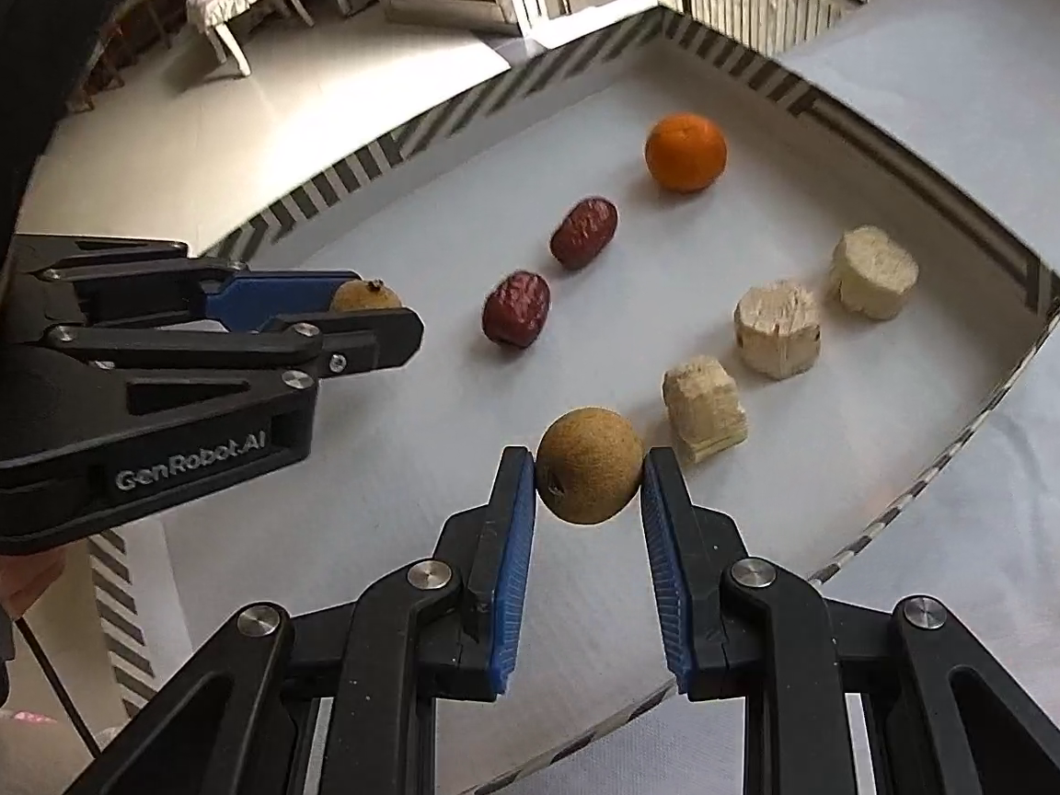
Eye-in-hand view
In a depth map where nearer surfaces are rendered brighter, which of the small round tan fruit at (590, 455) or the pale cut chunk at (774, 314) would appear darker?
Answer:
the pale cut chunk
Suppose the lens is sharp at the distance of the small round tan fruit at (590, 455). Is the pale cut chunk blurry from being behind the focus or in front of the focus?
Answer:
behind the focus
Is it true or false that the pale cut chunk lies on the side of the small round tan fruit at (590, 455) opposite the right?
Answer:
false
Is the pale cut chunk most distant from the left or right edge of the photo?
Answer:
left
